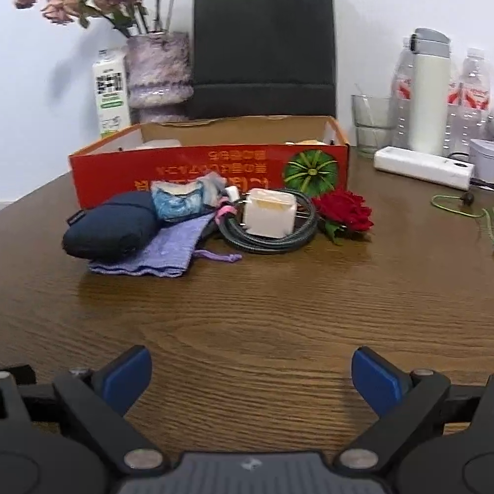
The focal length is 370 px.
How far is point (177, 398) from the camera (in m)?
0.179
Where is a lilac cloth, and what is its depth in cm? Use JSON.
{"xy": [168, 254], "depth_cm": 28.7}
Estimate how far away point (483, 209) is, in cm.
38.6
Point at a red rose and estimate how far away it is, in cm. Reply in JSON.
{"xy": [344, 208], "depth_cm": 31.1}
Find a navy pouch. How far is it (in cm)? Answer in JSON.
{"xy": [108, 232], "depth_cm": 28.0}
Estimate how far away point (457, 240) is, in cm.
31.9
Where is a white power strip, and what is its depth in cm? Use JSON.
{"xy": [420, 166], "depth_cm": 46.9}
